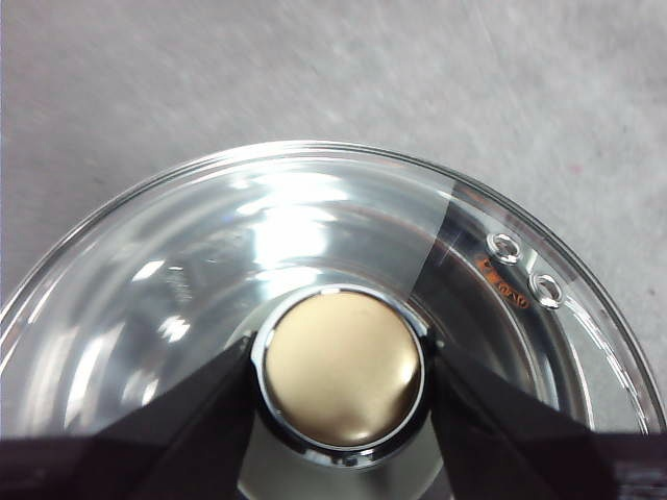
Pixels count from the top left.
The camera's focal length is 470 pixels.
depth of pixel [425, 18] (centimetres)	52.5
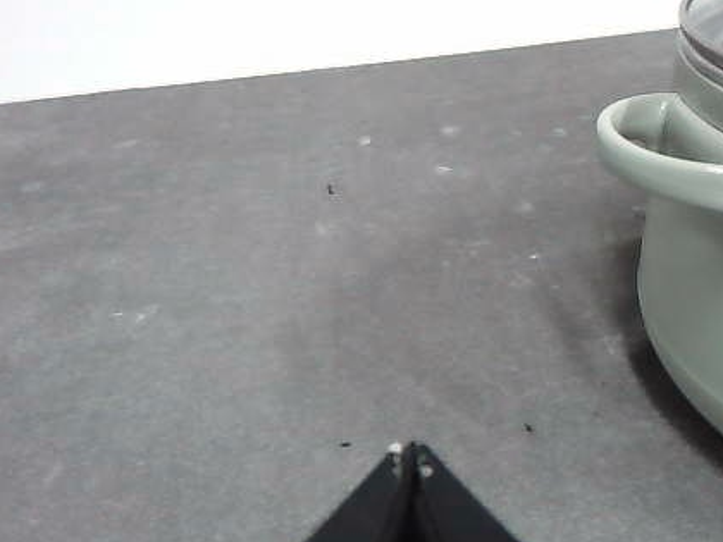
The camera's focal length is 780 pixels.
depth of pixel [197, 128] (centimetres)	63.8
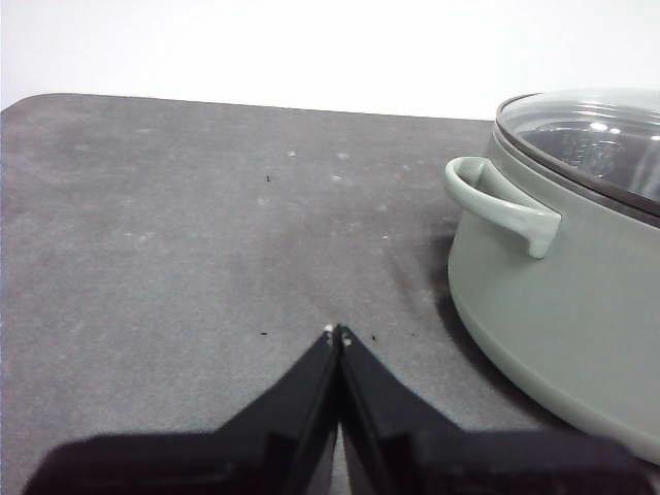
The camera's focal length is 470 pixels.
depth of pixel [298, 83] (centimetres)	72.4
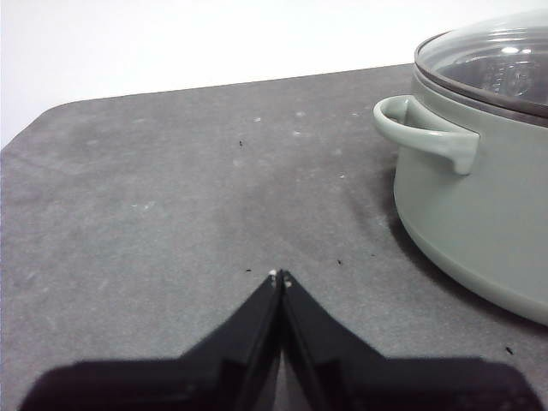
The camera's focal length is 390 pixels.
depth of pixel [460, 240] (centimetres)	23.5
